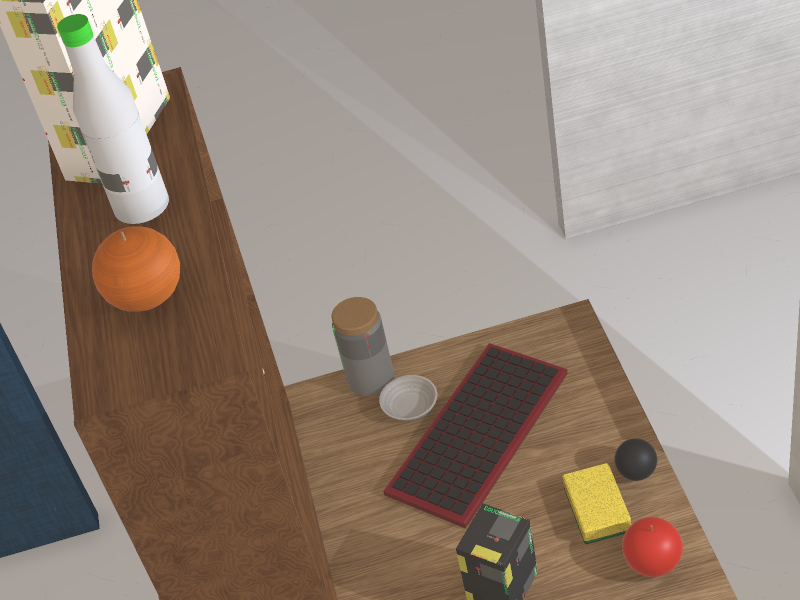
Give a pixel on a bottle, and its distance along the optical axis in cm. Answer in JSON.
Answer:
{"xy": [112, 128], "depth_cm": 139.4}

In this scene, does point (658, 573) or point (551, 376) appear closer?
point (658, 573)

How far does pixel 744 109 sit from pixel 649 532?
153.1 centimetres

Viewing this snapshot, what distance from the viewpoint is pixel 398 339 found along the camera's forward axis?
10.011 ft

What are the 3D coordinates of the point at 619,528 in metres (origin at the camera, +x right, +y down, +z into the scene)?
(0.285, 0.296, 1.834)

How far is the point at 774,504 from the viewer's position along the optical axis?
260.8cm

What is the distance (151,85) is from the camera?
1586 millimetres

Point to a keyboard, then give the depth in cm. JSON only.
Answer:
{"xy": [475, 435], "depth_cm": 197.9}

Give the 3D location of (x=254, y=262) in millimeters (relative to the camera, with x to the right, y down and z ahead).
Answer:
(-339, -87, 3297)

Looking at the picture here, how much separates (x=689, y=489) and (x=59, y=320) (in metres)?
1.492

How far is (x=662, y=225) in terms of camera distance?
3172 mm

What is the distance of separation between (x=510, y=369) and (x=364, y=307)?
0.235 metres

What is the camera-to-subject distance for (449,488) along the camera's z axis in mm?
1925

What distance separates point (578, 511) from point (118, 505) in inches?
27.37

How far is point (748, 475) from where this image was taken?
104.80 inches

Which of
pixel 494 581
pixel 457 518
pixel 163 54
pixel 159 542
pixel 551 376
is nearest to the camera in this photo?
pixel 159 542

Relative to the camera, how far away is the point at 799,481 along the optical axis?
256.3 cm

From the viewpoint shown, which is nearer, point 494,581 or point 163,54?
point 494,581

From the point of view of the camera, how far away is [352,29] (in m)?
3.910
